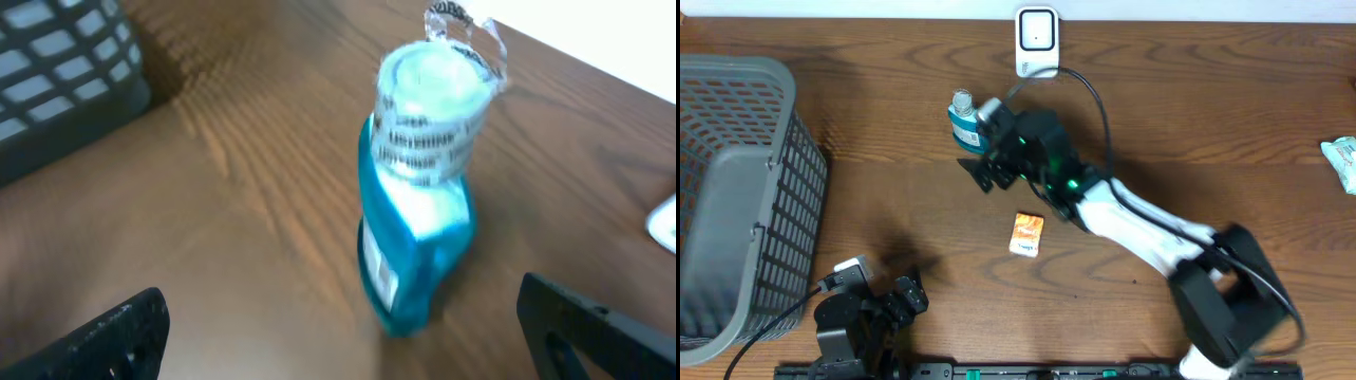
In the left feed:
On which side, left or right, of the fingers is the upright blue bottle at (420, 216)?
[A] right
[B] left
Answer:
[A] right
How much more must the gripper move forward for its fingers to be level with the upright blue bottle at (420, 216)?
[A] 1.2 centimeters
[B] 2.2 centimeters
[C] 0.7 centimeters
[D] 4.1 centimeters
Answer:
[D] 4.1 centimeters
